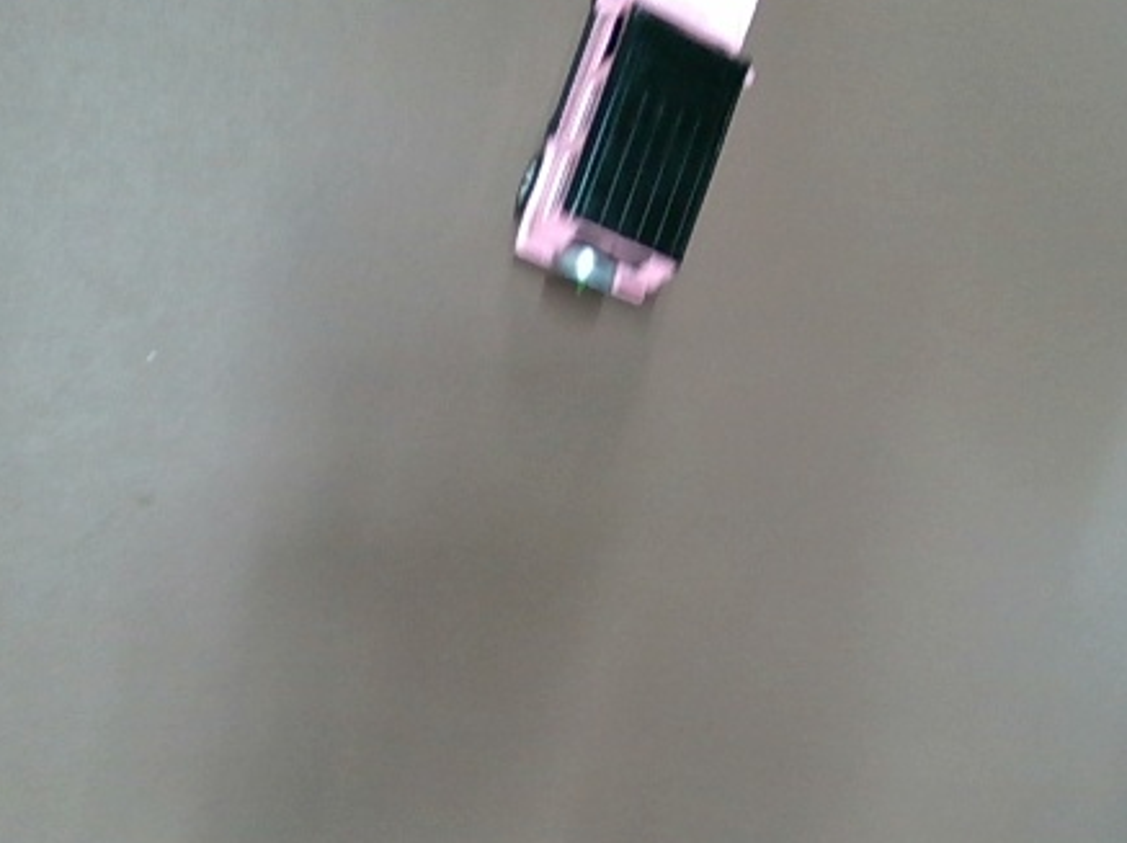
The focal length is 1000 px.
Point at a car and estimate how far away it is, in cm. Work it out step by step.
Pixel: (615, 186)
Edges: (571, 71), (726, 128)
Size in the image = sqrt((726 - 571)^2 + (128 - 71)^2) = 165 px
True size: about 5.4 cm
Distance = focal length * true size / size in the image = 1000 * 5.4 / 165 = 32.7 cm
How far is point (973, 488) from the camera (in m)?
0.411
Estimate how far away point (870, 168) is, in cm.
38.1
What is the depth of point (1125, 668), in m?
0.447
